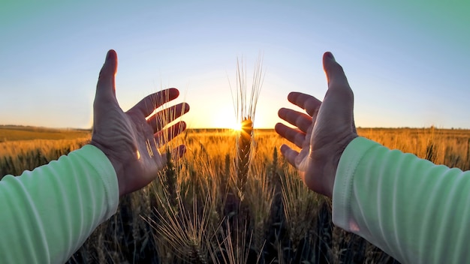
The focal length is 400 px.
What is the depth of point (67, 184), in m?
0.447
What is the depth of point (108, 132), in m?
0.550
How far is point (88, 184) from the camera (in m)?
0.463
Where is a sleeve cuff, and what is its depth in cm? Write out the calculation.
Pixel: (347, 182)
Endpoints: (338, 226), (357, 137)
Size in pixels = sqrt((357 - 338)^2 + (226 - 137)^2) = 91 px
True size ≈ 10.5 cm
Depth = focal length * true size / size in pixels = 400 * 10.5 / 91 = 46.2 cm
